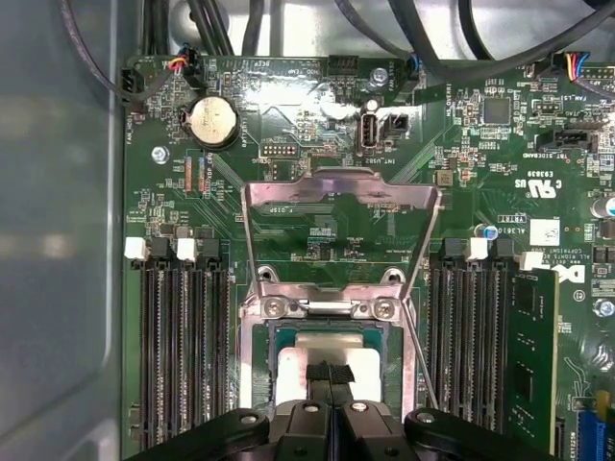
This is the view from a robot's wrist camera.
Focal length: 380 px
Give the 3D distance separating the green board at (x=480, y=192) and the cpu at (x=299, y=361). 10.7 cm
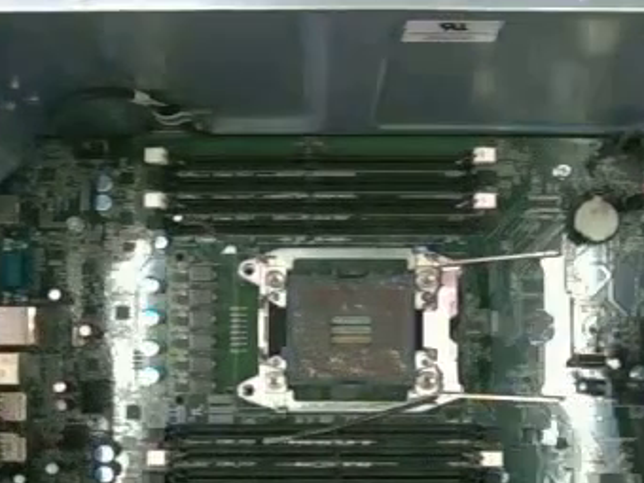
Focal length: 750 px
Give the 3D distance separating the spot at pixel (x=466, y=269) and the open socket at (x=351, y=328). 6.1 cm
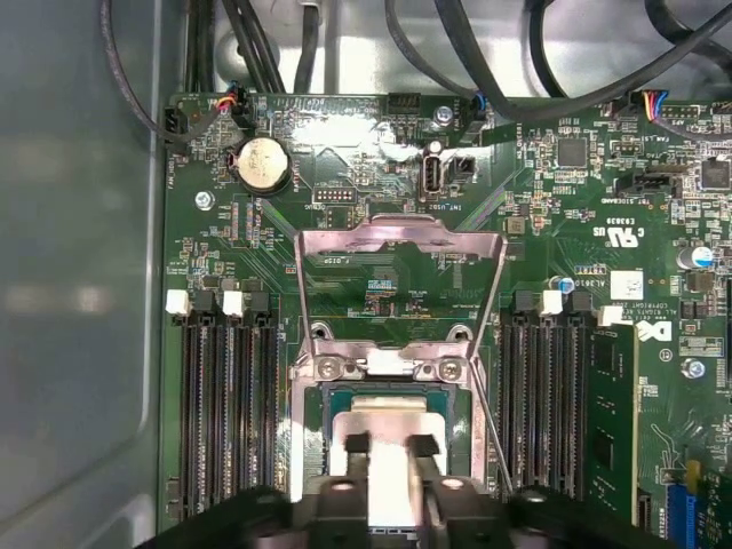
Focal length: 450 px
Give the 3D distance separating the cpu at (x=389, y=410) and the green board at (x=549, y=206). 10.2 cm
